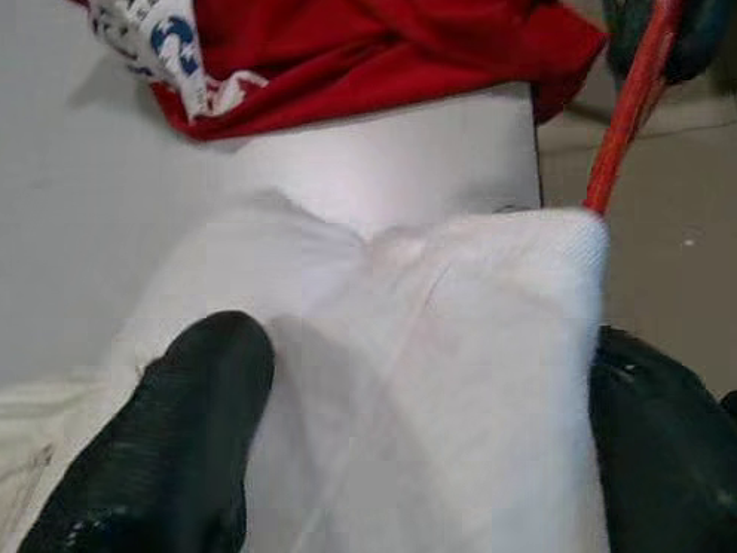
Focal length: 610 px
Compute the depth difference, the spot at (152, 130) minus the spot at (305, 183). [mm] The distance from the camera to the spot at (152, 130) exceeds that to the spot at (305, 183) by 102 millimetres.
What distance separates the spot at (153, 418) from the camera, in mm? The camera is separated from the spot at (153, 418) by 65 millimetres.
Depth to the spot at (514, 115), please. [mm] Measured from the camera, the spot at (514, 115) is 388 millimetres away.
how far the spot at (305, 183) from the spot at (302, 418)
[mm] The estimated distance from the spot at (302, 418) to the spot at (305, 183) is 352 millimetres.
